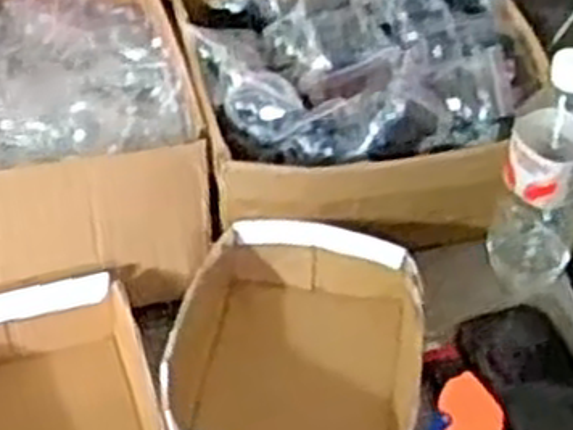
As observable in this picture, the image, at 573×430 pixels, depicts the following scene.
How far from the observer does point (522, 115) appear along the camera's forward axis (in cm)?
95.4

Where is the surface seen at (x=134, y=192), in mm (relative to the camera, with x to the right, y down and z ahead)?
(-117, -18, 913)

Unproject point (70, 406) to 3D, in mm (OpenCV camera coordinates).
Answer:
(-161, 142, 884)

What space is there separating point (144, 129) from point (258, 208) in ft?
0.377

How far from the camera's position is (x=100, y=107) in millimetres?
958

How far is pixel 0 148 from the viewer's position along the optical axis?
3.039ft

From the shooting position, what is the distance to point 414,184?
3.097 ft

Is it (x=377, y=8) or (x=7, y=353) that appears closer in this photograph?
(x=7, y=353)

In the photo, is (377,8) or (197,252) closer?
(197,252)

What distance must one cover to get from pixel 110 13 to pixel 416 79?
31.0 cm

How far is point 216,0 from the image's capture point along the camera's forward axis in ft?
3.576

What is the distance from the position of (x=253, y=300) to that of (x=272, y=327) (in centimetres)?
2.8

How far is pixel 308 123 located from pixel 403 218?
114mm

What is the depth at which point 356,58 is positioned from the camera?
3.254 ft

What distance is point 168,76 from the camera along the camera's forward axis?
1004mm

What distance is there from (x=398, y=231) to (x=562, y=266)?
0.146 m

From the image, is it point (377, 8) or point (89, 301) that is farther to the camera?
point (377, 8)

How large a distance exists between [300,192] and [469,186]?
5.38 inches

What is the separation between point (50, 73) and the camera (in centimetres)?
100.5

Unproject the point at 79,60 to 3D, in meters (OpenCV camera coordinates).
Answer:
(-0.178, -0.134, 1.020)

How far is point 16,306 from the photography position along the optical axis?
0.889 meters
